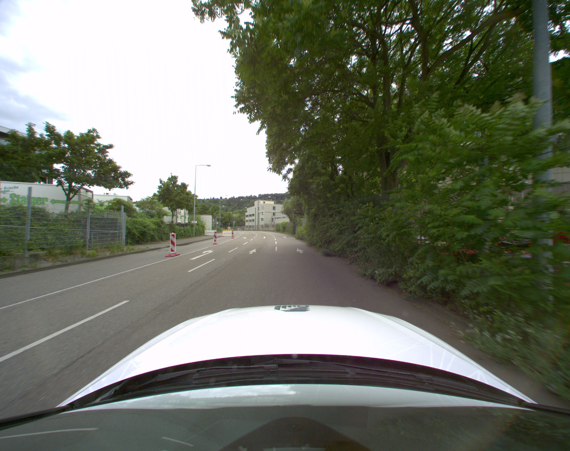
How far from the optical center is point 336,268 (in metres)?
7.80

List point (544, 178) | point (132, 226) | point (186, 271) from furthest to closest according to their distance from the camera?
point (132, 226) > point (186, 271) > point (544, 178)

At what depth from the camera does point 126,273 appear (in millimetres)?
7523

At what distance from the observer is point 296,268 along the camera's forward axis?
786 cm

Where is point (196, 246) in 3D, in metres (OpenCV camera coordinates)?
(-8.60, 2.02, 19.77)

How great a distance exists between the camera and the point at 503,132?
2693 mm

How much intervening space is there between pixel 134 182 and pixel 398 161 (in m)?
17.8

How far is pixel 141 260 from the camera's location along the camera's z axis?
1075 cm

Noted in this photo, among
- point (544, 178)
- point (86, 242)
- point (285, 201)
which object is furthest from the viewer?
point (285, 201)

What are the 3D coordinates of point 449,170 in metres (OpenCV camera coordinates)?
(2.72, -0.90, 3.60)

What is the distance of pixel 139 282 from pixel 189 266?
8.58ft

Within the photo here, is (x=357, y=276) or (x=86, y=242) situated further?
(x=86, y=242)

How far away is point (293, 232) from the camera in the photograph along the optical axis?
4142 cm

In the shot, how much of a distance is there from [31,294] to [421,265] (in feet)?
29.1

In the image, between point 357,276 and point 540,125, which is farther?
point 357,276

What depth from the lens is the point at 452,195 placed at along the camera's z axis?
3.48 metres

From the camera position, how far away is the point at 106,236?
470 inches

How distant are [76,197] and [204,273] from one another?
16333 mm

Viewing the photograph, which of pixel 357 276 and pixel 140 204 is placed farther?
pixel 140 204

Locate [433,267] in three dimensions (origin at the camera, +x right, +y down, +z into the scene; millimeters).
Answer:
(2501, 737, 3702)

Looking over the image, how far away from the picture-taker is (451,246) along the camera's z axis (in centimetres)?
361

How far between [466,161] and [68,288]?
364 inches

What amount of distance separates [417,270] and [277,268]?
16.6ft
